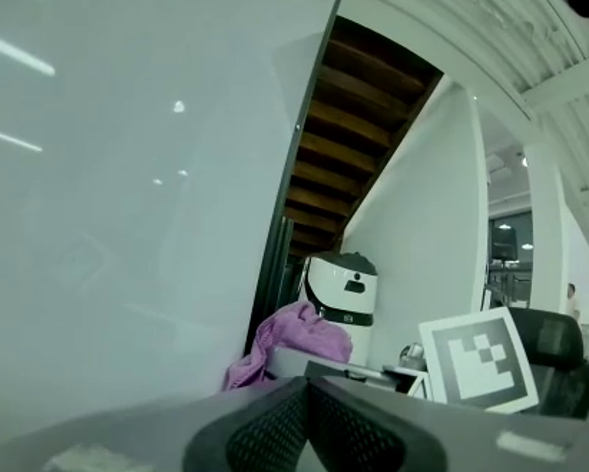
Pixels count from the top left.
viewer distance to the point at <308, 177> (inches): 79.1
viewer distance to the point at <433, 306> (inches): 43.1
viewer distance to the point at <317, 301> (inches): 55.4
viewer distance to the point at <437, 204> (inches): 51.2
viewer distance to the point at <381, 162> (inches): 72.0
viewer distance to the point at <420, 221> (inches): 56.1
